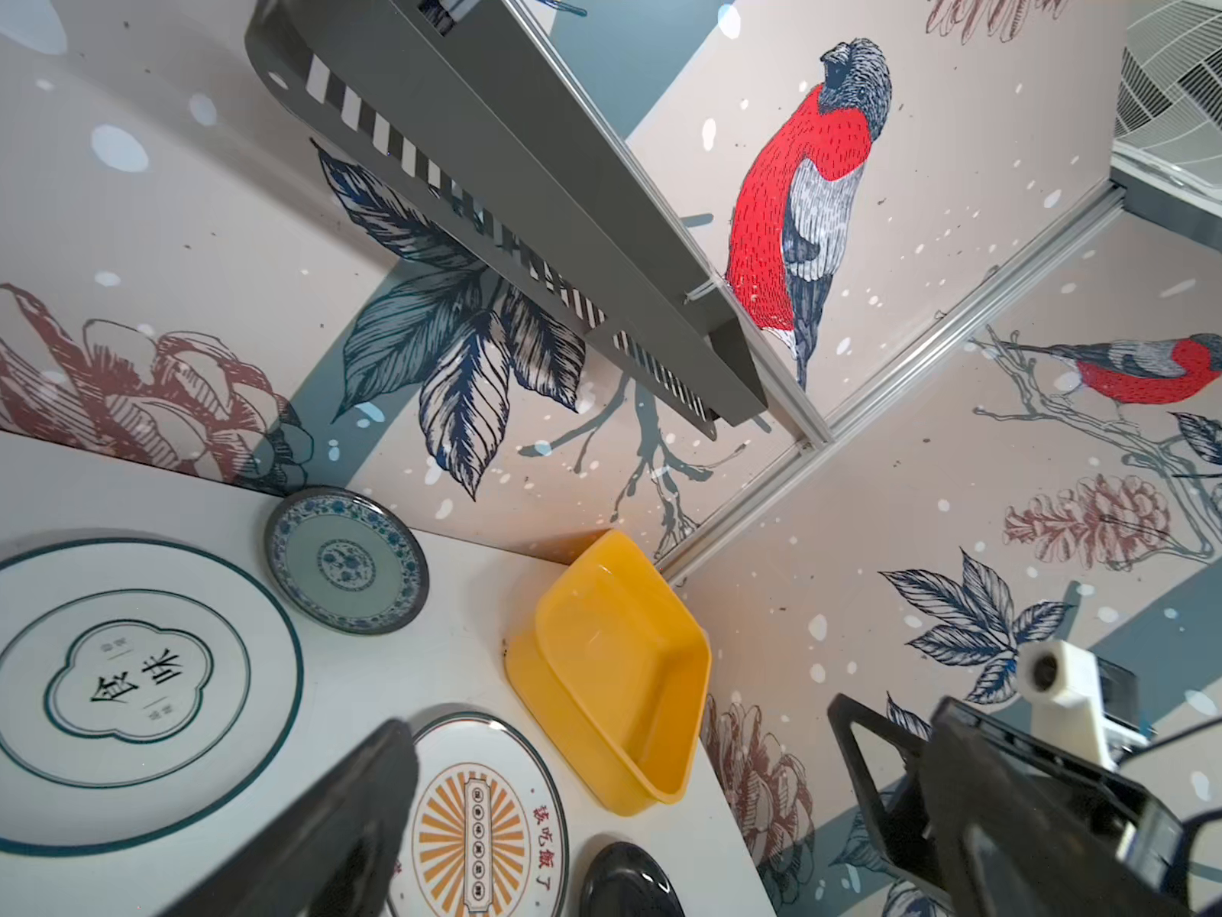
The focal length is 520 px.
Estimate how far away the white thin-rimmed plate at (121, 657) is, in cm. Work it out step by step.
Physical size: about 17.4 cm
Opposite edges: (118, 539), (118, 847)
Size in pixels = 847 - 539 = 308 px
Depth = focal length * physical size / size in pixels = 520 * 17.4 / 308 = 29.4 cm
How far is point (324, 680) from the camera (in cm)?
40.5
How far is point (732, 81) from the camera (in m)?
0.435
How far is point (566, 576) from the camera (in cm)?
62.6
